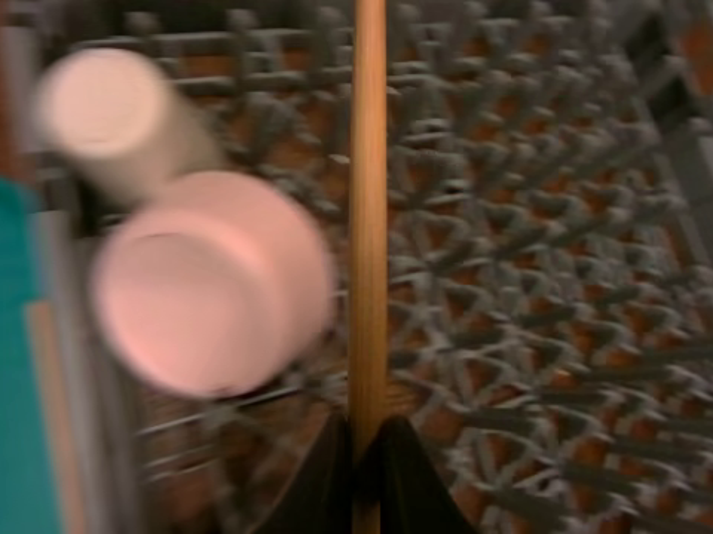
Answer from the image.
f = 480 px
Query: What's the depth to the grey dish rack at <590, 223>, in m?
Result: 0.395 m.
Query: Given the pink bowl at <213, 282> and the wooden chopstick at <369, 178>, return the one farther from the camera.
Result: The pink bowl.
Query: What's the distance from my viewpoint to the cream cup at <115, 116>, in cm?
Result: 22.6 cm.
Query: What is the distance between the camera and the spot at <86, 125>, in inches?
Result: 8.8 in.
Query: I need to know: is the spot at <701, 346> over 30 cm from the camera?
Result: Yes.
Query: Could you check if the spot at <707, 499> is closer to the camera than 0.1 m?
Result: No.
